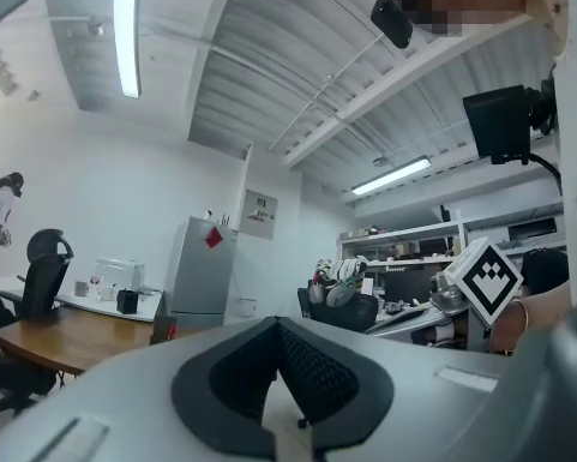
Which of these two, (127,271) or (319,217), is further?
(319,217)

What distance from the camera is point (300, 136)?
246.8 cm

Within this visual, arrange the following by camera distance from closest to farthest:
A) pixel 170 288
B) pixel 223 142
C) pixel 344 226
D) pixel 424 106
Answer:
pixel 170 288 → pixel 424 106 → pixel 223 142 → pixel 344 226

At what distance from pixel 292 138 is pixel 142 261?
8.415 ft

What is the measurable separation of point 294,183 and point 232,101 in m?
1.545

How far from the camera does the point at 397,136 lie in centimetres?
218.5

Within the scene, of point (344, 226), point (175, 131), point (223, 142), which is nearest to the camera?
point (175, 131)

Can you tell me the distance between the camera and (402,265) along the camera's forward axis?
2.344 metres

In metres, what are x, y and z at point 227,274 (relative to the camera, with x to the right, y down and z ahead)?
(-0.608, 0.433, 1.715)

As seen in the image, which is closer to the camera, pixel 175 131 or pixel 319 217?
pixel 175 131

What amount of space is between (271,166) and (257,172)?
30.4 centimetres

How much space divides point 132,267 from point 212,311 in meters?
0.834

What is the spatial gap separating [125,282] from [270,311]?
5.828 feet

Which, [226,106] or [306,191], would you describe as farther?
[306,191]

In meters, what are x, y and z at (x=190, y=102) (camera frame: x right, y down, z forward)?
(-1.067, -1.431, 1.591)

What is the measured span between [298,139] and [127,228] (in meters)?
2.550

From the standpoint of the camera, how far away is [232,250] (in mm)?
1782

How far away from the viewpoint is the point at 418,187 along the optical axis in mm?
3067

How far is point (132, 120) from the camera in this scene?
1737 mm

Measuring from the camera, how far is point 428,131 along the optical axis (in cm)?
197.0

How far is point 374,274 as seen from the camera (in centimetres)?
312.4

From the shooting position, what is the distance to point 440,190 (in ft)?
8.845

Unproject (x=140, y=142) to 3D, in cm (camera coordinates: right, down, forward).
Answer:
(-190.7, -117.4, 180.1)
